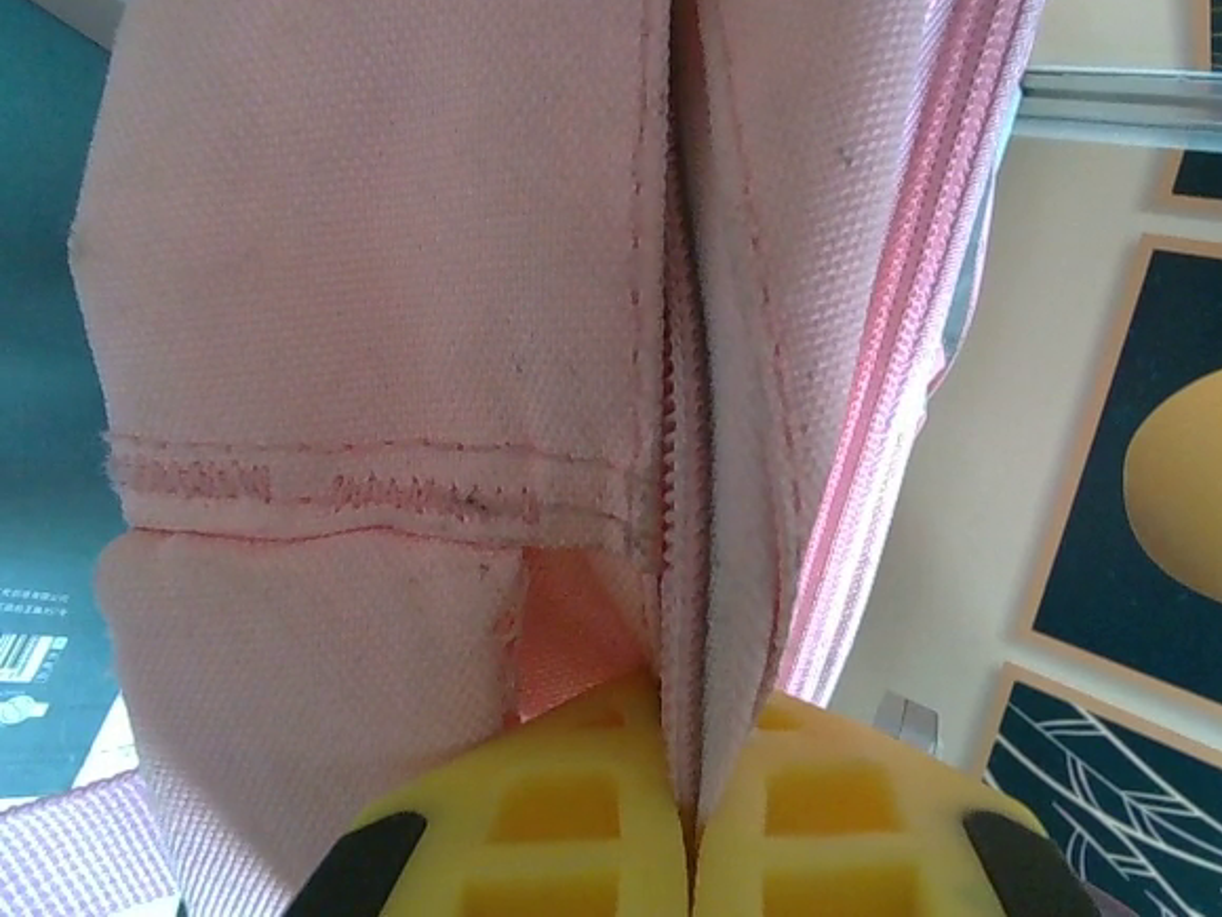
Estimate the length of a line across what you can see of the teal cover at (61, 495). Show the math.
Physical size ~ 16.3 cm
Edges: (61, 24), (61, 791)
Apparent size = 791 - 24 = 767 px
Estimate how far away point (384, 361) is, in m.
0.09
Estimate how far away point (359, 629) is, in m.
0.09
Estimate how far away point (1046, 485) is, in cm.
65.4
